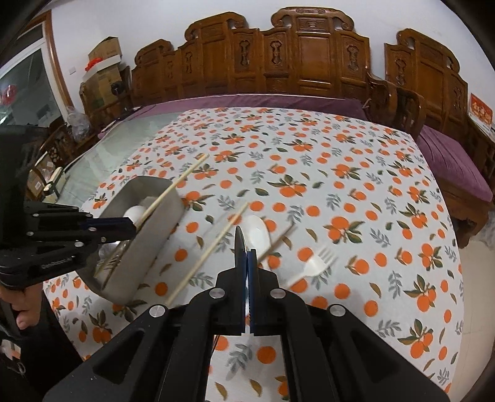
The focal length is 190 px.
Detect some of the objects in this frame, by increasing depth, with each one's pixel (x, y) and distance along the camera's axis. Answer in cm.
1. gray metal container: [119, 287], 19.0 cm
2. white plastic fork: [316, 264], 21.6 cm
3. wooden chopstick: [184, 282], 22.7 cm
4. white plastic spoon: [255, 232], 26.0 cm
5. purple seat cushion: [351, 108], 79.4 cm
6. wooden sofa: [99, 117], 127.7 cm

